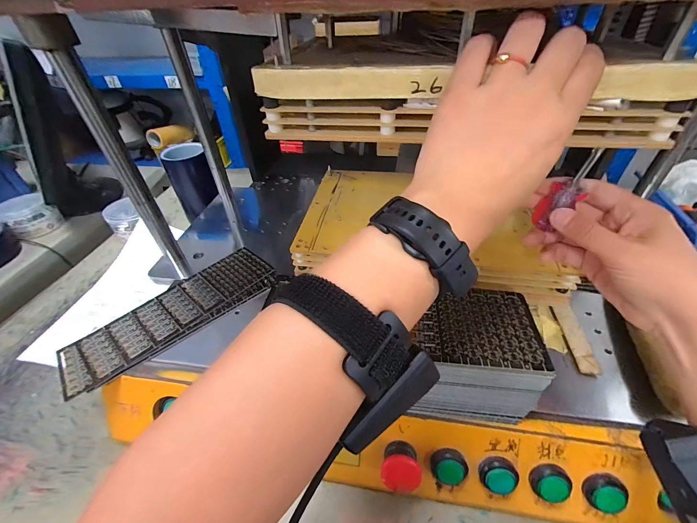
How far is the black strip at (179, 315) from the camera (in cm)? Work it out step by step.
Edges: (61, 385), (269, 264)
Actual span ~ 30.3 cm
Span in pixels = sqrt((269 - 61)**2 + (385 - 264)**2) = 241 px
Focal length ~ 310 px
Distance from the camera = focal length * actual span / span in pixels = 310 * 30.3 / 241 = 39.0 cm
